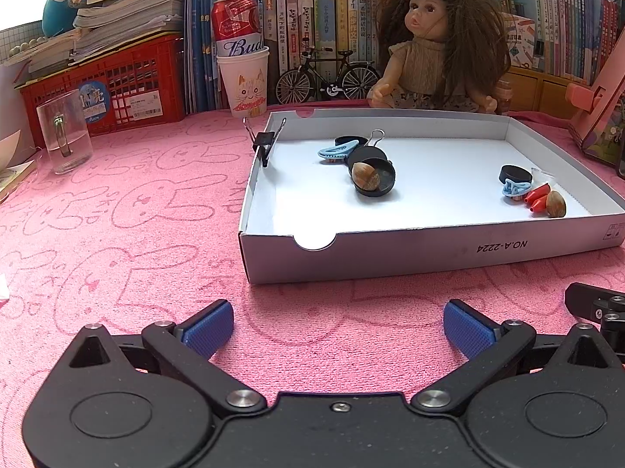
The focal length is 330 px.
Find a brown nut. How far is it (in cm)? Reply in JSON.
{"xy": [365, 176], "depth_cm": 23.3}
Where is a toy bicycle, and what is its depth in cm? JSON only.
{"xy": [355, 78], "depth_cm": 47.8}
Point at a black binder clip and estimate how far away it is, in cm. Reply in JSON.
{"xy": [264, 141], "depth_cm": 25.3}
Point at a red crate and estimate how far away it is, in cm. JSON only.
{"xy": [148, 67], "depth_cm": 39.7}
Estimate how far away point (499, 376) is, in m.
0.068
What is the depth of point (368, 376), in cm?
13.0
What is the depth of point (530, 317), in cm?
15.2
